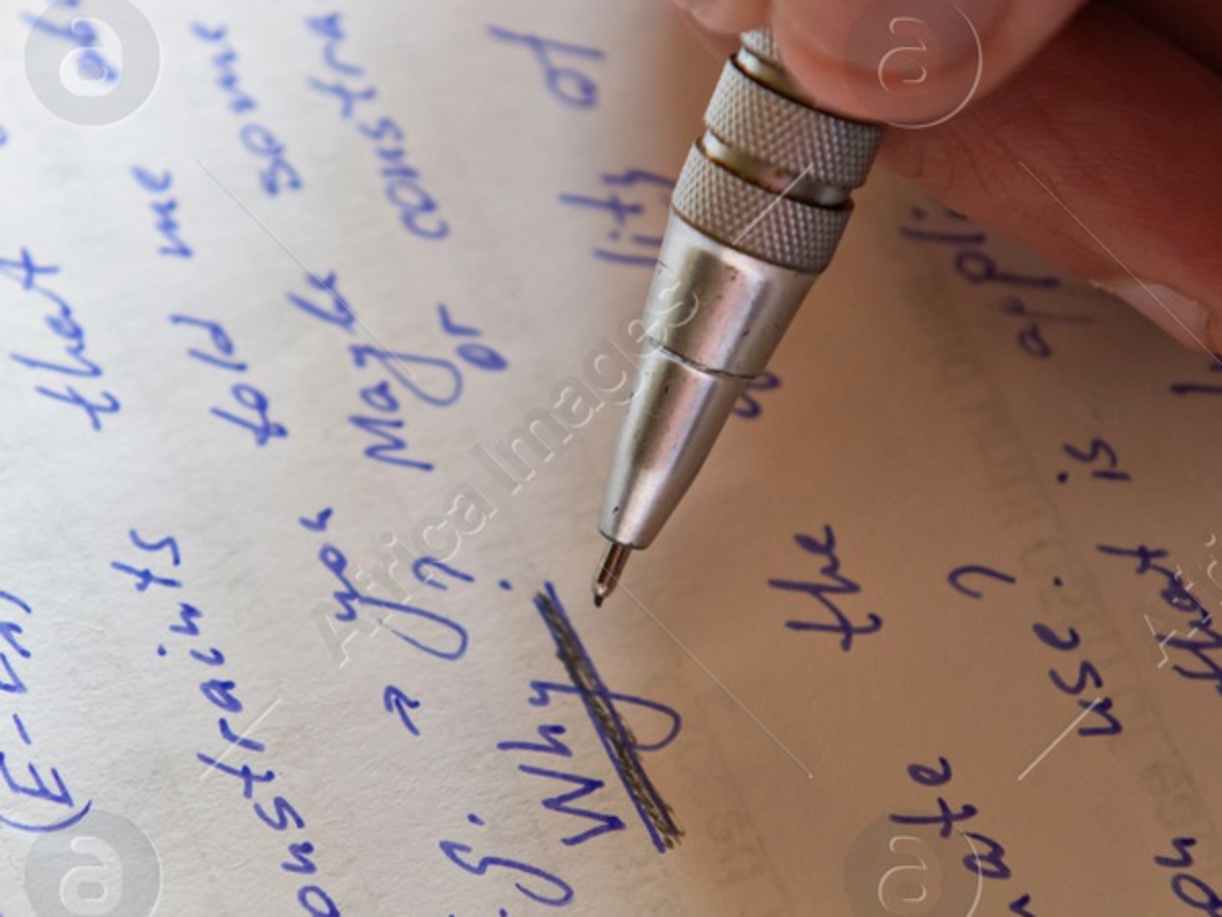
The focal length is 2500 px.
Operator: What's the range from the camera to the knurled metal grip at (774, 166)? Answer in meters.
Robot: Around 0.145 m.
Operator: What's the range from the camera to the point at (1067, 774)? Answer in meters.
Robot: Around 0.153 m.
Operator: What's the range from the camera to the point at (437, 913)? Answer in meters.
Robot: Around 0.150 m.
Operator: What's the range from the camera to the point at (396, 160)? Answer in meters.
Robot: Around 0.171 m.
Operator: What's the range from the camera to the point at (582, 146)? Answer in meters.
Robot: Around 0.172 m.
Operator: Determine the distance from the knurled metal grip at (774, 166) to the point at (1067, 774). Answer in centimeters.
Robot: Around 4.2 cm.
